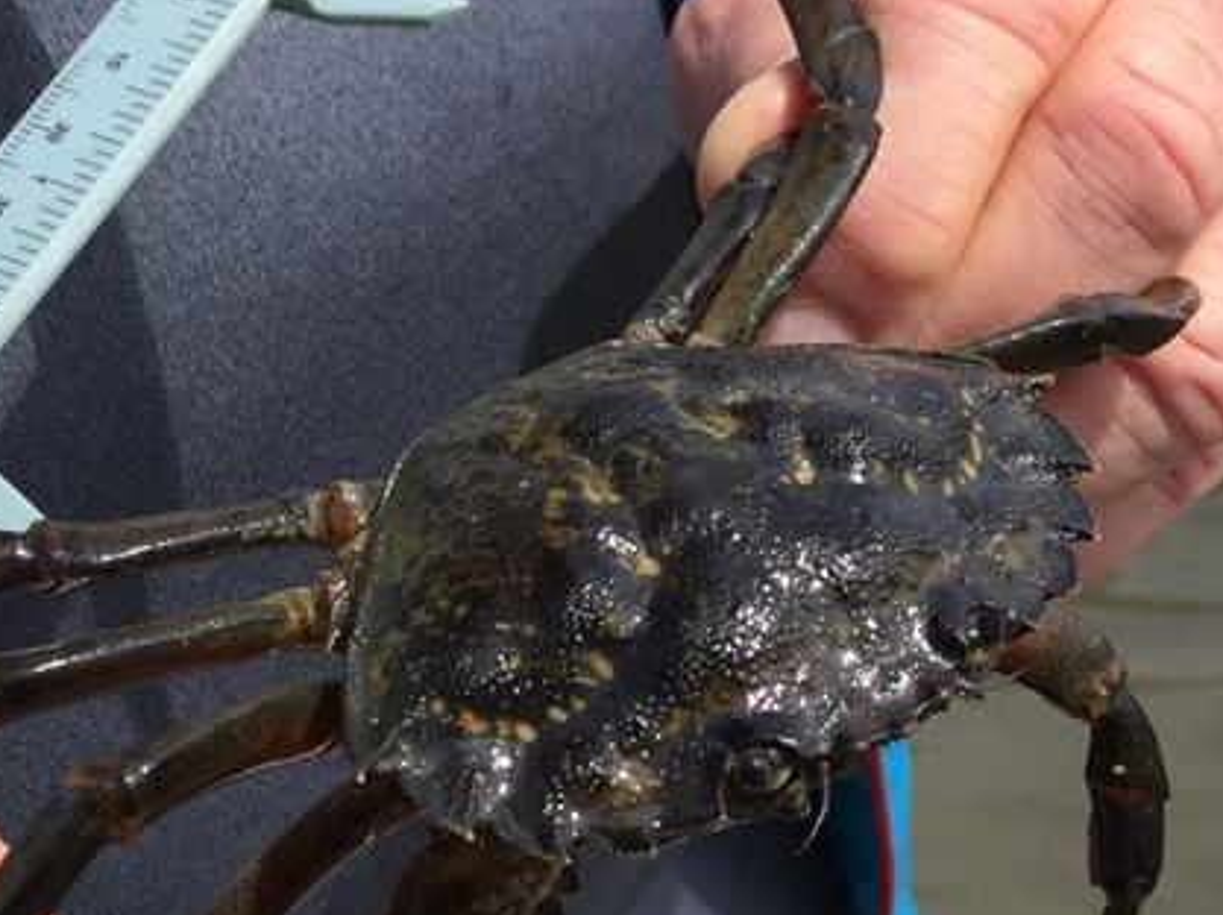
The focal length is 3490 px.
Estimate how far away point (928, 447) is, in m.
0.336
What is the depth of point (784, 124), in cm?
34.6
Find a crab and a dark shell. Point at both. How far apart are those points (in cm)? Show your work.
Crab: pixel (555, 708), depth ≈ 32.7 cm
Dark shell: pixel (699, 582), depth ≈ 32.6 cm
Offset in the image plane ≈ 1.8 cm
Depth offset = 32.7 − 32.6 = 0.1 cm
Total distance = √(offset in the image plane² + depth offset²) = √(1.8² + 0.1²) = 1.8 cm
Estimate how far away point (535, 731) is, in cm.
32.6
